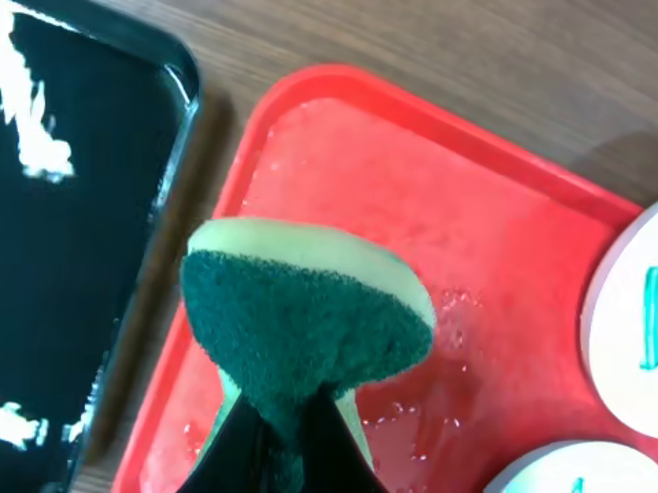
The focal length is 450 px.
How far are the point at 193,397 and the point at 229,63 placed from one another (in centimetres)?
18.8

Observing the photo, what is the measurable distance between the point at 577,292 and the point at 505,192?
3.47 inches

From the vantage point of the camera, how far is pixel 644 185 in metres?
0.31

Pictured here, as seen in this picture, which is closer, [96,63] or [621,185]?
[96,63]

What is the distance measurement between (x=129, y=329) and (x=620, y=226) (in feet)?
1.03

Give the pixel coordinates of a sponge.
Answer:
(306, 322)

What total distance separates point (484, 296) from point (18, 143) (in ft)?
0.91

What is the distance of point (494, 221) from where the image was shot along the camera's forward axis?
28.4 cm

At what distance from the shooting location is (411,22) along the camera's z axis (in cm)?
25.6

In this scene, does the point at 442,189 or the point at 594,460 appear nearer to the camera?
the point at 442,189

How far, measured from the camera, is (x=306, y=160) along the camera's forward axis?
9.78 inches

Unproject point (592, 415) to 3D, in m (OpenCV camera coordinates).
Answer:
(0.183, 0.118, 0.326)

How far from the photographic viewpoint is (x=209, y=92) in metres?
0.23

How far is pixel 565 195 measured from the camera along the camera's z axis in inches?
11.36

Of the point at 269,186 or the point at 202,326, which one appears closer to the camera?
the point at 202,326

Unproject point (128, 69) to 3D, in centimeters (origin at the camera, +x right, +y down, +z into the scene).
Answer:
(-10.2, -9.0, 21.7)

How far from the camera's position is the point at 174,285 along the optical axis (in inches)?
9.46

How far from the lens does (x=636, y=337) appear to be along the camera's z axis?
0.31 meters
